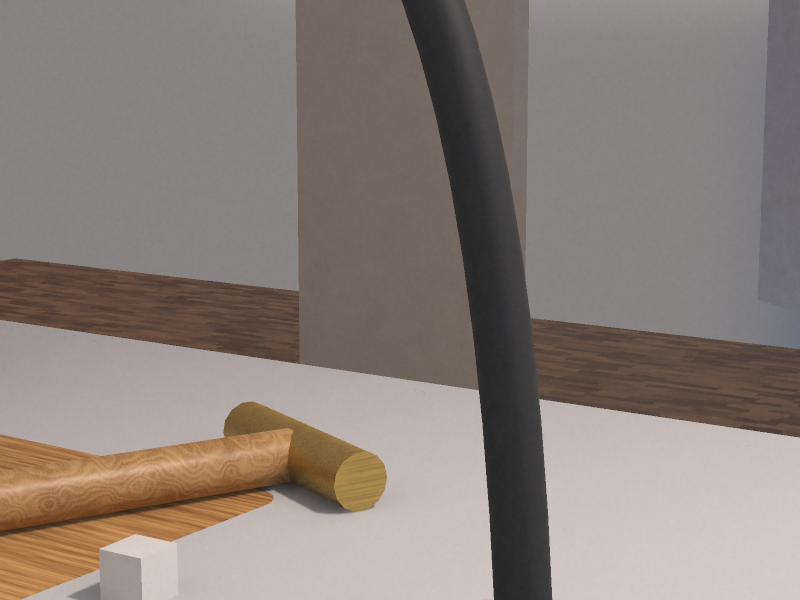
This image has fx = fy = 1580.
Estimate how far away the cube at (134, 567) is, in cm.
57.5
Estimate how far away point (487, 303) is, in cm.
35.0
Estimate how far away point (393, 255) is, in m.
3.263
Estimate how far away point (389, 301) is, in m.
3.285
